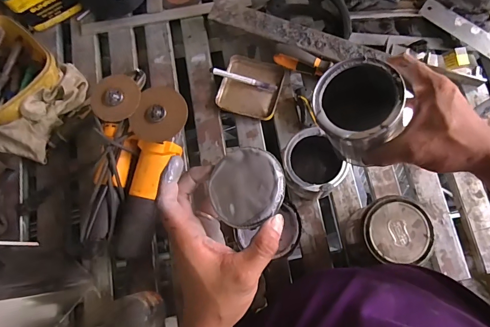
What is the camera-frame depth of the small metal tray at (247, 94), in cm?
68.4
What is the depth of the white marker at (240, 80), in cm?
67.4
